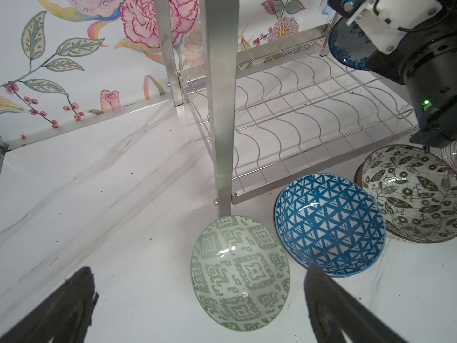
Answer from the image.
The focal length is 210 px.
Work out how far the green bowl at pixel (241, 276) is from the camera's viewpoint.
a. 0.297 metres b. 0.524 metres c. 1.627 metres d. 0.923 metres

a

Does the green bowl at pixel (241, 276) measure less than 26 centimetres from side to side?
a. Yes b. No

a

